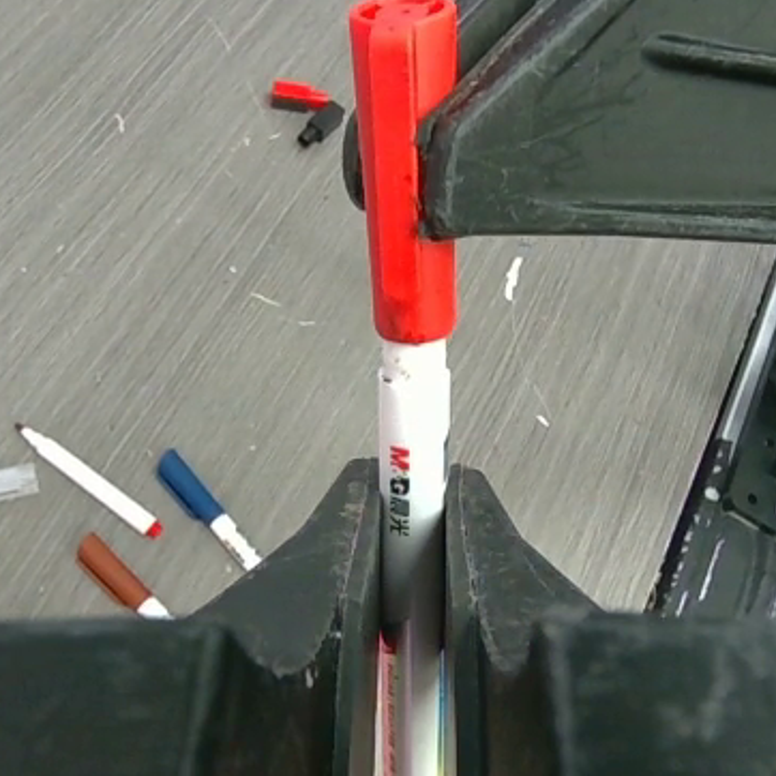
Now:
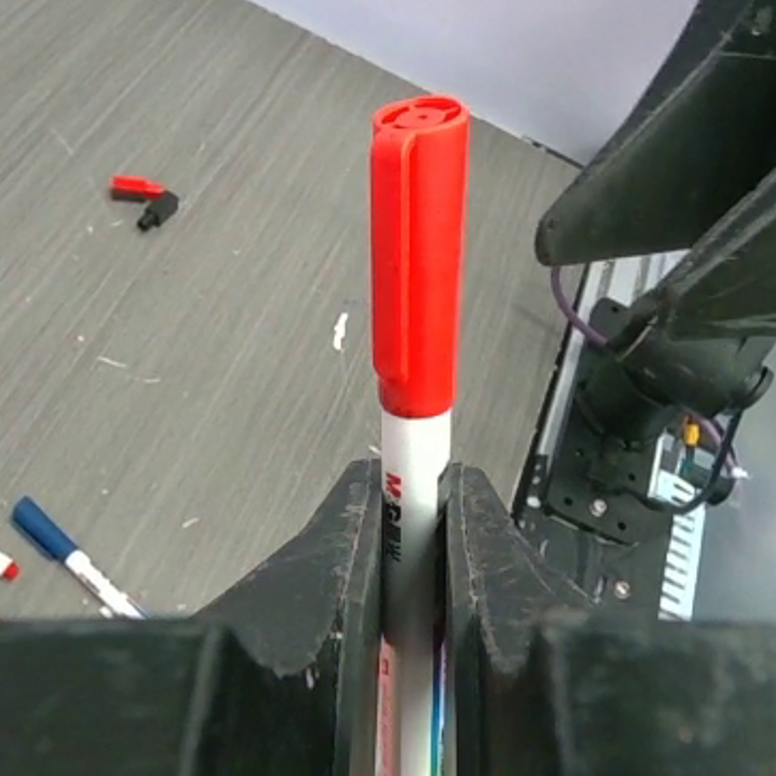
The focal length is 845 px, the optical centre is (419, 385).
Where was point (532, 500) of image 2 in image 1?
[711, 492]
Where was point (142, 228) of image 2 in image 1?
[303, 143]
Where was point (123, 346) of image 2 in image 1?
[277, 281]
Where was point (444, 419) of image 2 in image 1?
moved
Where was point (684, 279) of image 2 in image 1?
moved
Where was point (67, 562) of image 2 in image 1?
[212, 525]
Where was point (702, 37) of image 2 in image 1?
moved
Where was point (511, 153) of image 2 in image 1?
hidden
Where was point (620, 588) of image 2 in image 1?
out of view
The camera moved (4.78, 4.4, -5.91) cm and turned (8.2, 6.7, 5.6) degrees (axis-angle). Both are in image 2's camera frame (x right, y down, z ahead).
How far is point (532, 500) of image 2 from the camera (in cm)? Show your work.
Match in image 1: (711, 492)
Lens distortion: small
Without the rotation = (711, 492) rotated by (-8.2, -6.7, -5.6) degrees = (625, 588)
Parallax in x = 625 - 532 = 93 px
Pixels from centre = 625 - 419 = 206 px
Depth = (focal length · move right - pixels from centre · move ahead) / parallax = (845 · 4.78 - 206 · (-5.91)) / 93 = (4039.1 - (-1217.46)) / 93 = 5256.56 / 93 = 56.5 cm
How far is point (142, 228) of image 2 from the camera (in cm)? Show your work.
Match in image 1: (303, 143)
Lens distortion: small
Without the rotation = (303, 143) rotated by (-8.2, -6.7, -5.6) degrees = (188, 282)
Parallax in y = 282 - 228 = 54 px
Pixels from centre = 282 - 385 = -103 px
Depth = (focal length · move down - pixels from centre · move ahead) / parallax = (845 · 4.4 - (-103) · (-5.91)) / 54 = (3718 - 608.73) / 54 = 3109.27 / 54 = 57.6 cm
